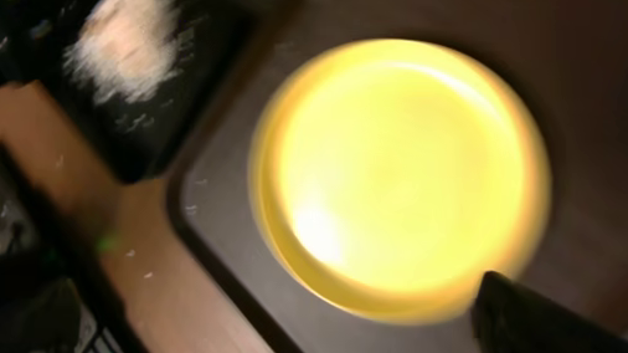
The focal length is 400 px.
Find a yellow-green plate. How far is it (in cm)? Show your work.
Pixel: (399, 164)
Endpoints: (250, 181), (549, 181)
Span in pixels = 549 − 250 = 299 px
Real span ≈ 20.0 cm
Distance from the camera = focal length × real span / span in pixels = 400 × 20.0 / 299 = 26.8 cm
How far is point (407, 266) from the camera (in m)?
0.28
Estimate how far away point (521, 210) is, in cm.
24.4
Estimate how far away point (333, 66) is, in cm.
29.4
